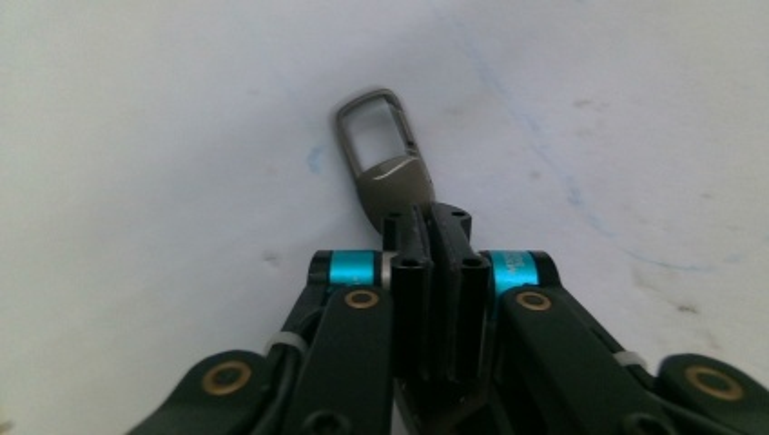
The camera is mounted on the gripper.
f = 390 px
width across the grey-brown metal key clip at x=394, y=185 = 2.0 centimeters
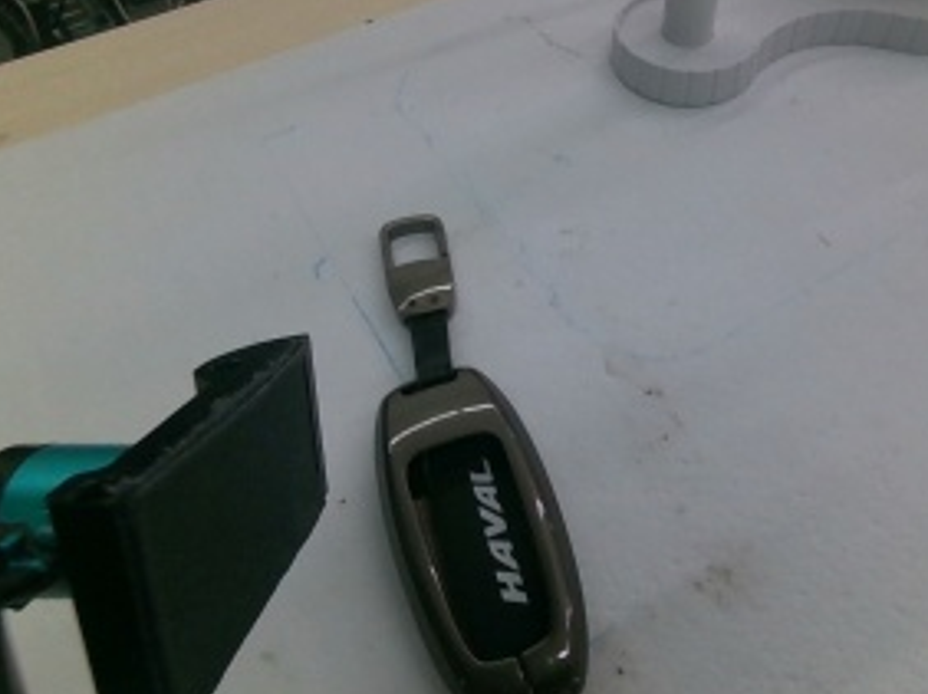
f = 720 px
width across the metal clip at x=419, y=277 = 1.9 centimeters
